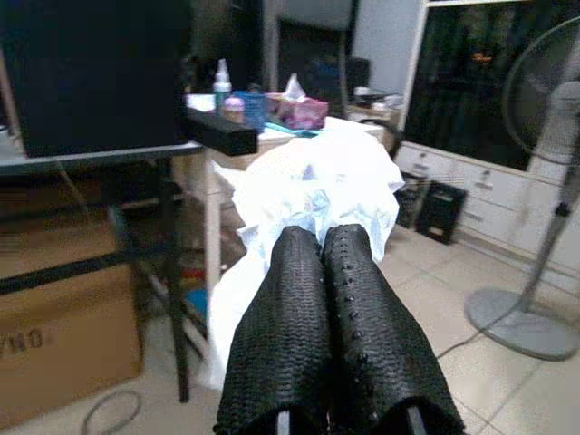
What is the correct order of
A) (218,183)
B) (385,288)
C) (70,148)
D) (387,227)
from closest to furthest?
1. (385,288)
2. (387,227)
3. (70,148)
4. (218,183)

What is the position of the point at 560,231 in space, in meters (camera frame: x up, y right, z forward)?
(-0.057, 0.885, 1.194)

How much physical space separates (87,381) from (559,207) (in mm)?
1484

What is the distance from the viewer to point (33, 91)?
0.530 metres

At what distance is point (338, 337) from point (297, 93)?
91.7cm

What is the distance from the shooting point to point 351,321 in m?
0.060

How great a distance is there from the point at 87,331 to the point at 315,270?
0.977 m

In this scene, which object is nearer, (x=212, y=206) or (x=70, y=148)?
(x=70, y=148)

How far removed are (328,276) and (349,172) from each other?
0.054 meters

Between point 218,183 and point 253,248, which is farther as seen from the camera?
point 218,183

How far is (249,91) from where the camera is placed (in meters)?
0.855

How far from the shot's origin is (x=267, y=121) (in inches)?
37.09

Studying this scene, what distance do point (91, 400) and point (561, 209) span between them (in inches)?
58.90

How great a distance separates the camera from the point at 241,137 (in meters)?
0.651

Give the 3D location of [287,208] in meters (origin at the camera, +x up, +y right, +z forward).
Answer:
(0.002, -0.001, 0.112)

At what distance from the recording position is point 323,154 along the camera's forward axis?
4.98 inches

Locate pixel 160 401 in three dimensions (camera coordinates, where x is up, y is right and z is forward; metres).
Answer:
(-0.488, -0.337, 0.947)

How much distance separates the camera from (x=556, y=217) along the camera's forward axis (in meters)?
1.189

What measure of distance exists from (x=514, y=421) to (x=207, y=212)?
96.4 cm

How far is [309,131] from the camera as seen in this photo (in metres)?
0.898

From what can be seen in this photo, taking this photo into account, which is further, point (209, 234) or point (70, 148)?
point (209, 234)

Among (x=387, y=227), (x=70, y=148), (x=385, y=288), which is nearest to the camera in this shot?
(x=385, y=288)

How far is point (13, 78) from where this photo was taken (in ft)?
1.681
